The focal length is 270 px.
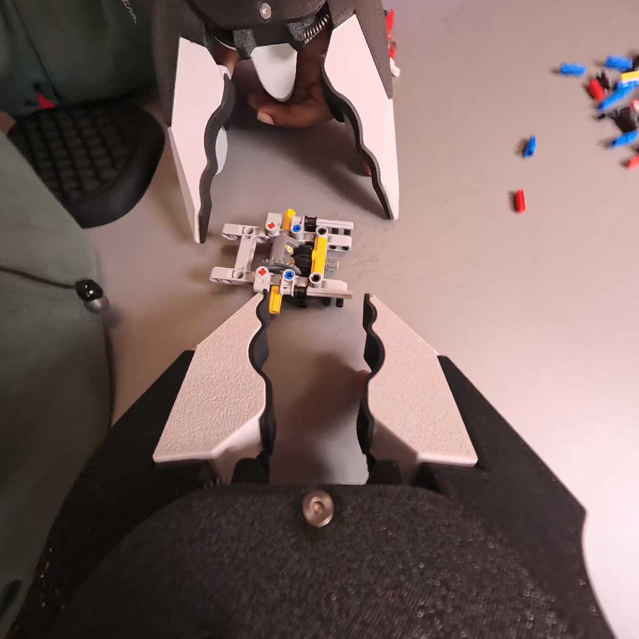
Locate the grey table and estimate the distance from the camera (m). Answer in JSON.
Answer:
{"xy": [449, 276], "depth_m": 0.168}

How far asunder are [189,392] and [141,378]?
0.449ft

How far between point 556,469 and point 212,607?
0.164m

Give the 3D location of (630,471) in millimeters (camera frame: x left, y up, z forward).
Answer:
(-146, -72, 126)

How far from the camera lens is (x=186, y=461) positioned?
61 mm

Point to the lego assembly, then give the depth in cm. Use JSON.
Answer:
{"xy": [283, 257], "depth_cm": 16.3}

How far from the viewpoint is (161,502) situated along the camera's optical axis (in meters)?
0.054

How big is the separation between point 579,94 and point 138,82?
14.11 inches

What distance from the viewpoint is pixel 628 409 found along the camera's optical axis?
0.438ft

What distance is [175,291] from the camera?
199 mm

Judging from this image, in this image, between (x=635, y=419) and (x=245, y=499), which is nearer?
(x=245, y=499)

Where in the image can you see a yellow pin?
[275,301]

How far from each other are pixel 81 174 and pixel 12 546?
0.259 metres

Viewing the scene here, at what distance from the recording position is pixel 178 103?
14.6cm

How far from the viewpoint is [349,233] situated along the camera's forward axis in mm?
181

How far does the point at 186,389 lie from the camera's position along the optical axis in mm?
78

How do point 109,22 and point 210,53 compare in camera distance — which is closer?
point 210,53

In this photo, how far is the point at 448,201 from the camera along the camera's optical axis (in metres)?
0.184

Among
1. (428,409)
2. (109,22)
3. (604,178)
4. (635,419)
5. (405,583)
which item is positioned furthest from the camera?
(109,22)

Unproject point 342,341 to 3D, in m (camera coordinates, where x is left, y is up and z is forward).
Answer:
(-0.015, -0.014, 0.168)
